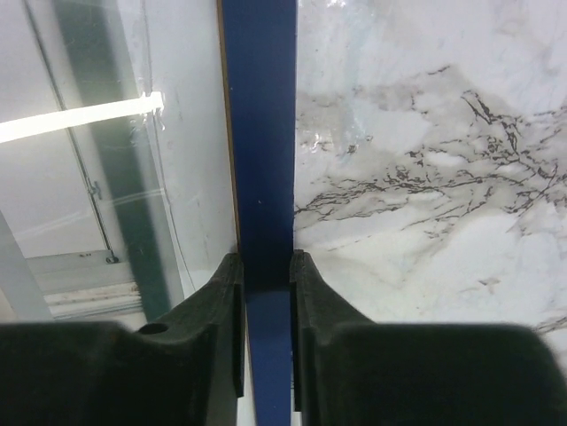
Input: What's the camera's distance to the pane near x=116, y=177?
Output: approximately 127 mm
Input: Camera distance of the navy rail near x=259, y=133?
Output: approximately 121 mm
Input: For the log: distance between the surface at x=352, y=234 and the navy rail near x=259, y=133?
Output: approximately 68 mm
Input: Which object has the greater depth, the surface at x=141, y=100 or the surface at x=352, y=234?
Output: the surface at x=352, y=234
